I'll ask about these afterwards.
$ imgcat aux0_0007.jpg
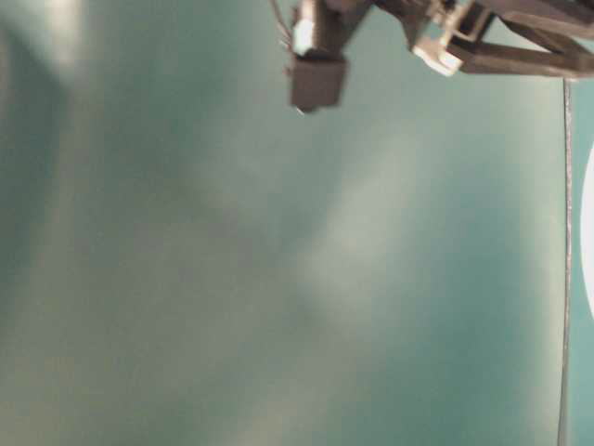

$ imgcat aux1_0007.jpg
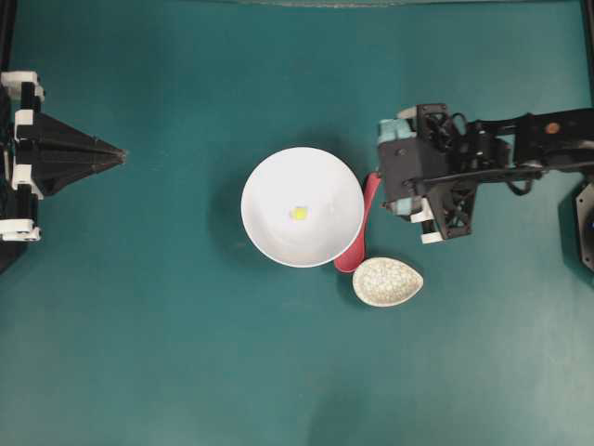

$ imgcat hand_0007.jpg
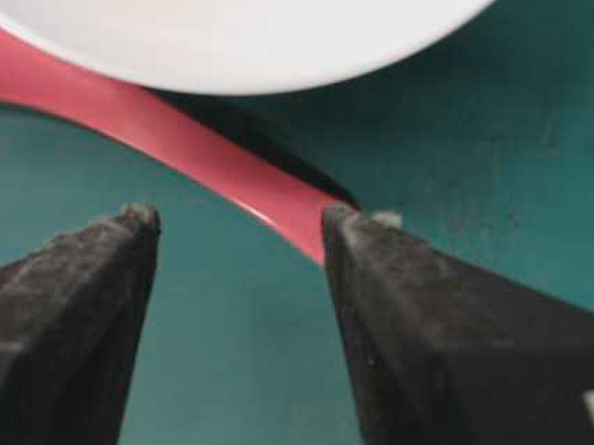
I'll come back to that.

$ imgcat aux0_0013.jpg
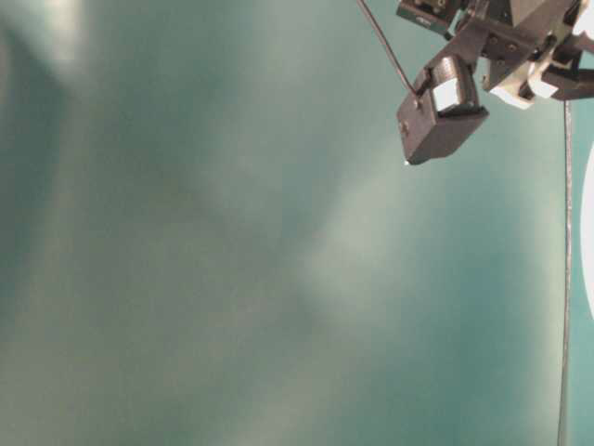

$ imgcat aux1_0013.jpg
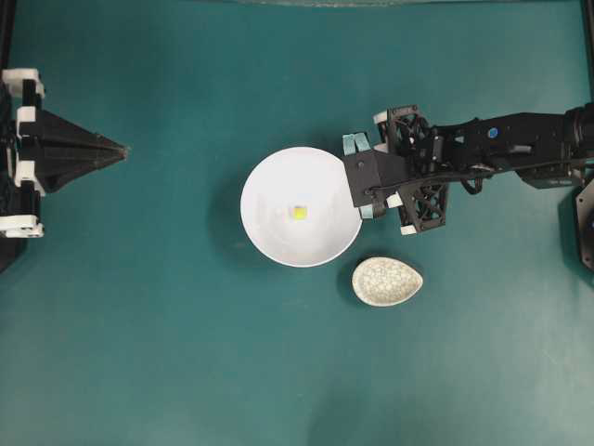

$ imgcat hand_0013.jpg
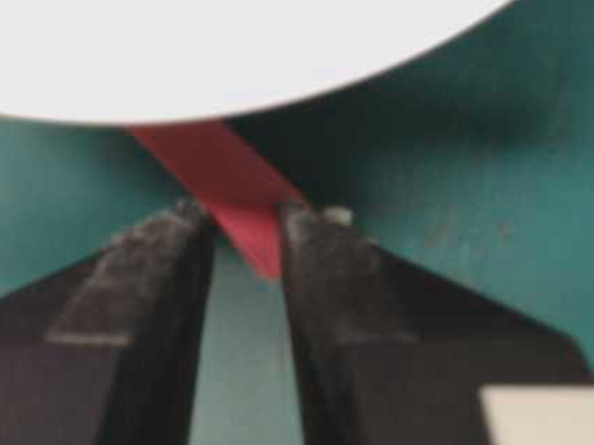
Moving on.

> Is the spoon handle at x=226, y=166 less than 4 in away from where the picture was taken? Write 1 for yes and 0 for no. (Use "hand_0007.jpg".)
0
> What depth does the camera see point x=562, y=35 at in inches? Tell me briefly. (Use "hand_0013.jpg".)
The camera sees point x=562, y=35 at a depth of 7.3 in.
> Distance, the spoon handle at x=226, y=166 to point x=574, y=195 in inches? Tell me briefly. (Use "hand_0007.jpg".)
The Euclidean distance from the spoon handle at x=226, y=166 to point x=574, y=195 measures 3.8 in.
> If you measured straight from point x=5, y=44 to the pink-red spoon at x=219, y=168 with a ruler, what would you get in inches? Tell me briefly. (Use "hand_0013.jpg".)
Point x=5, y=44 and the pink-red spoon at x=219, y=168 are 2.2 in apart.
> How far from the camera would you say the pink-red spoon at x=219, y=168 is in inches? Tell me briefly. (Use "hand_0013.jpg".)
Seen from the camera, the pink-red spoon at x=219, y=168 lies at a depth of 6.0 in.
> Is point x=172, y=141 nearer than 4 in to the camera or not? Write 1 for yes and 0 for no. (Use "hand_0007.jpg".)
0
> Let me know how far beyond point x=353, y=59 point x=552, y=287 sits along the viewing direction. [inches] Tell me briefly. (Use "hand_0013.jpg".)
With point x=353, y=59 set to zero depth, point x=552, y=287 sits at 3.5 in.
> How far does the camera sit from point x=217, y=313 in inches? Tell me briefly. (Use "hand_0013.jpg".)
The z-distance from the camera to point x=217, y=313 is 7.1 in.
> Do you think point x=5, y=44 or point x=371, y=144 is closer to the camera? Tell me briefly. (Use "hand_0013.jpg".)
Between point x=5, y=44 and point x=371, y=144, the one closer to the camera is point x=5, y=44.
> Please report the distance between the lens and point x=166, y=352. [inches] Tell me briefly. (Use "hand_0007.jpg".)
Looking through the camera, point x=166, y=352 is about 9.2 in away.
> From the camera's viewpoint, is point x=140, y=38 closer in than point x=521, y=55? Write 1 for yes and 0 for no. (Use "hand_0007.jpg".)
1
